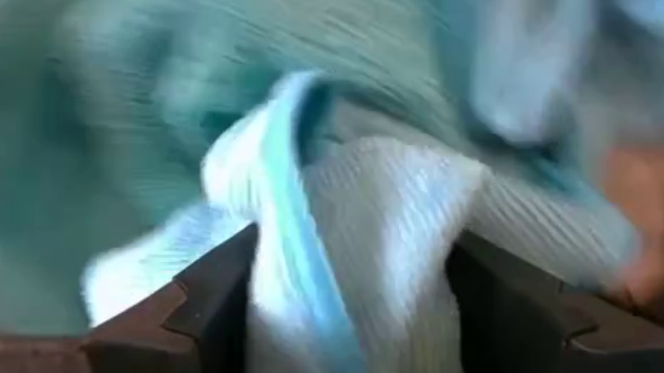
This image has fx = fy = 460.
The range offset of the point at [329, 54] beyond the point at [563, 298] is 0.048 m.
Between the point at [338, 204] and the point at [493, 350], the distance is 0.037 m.
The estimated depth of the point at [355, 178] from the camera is 0.091 m.
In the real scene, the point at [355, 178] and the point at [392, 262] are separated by 0.018 m, point to point.
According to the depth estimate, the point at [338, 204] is 0.090 m from the camera.
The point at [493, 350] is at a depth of 0.080 m.
